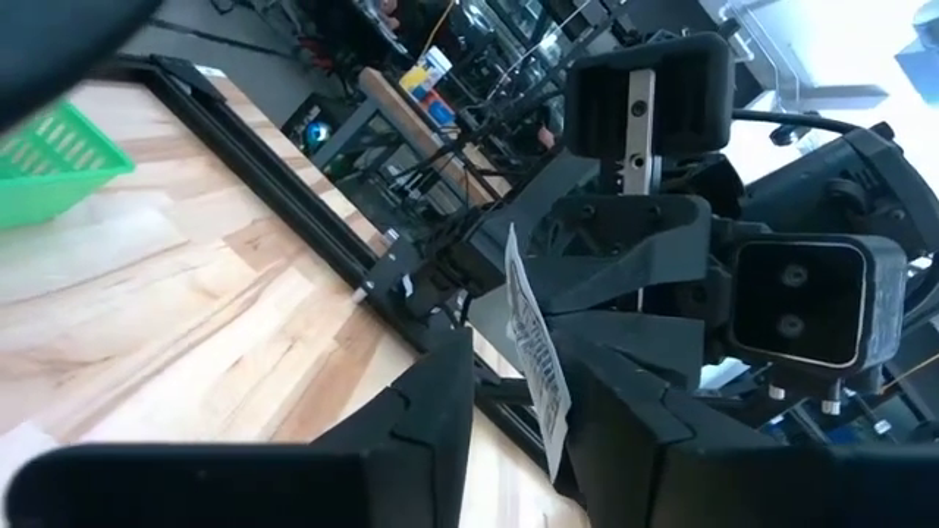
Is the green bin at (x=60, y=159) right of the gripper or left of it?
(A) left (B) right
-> A
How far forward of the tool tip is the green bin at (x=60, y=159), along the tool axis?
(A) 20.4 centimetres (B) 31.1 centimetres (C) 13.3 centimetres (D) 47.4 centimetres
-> A
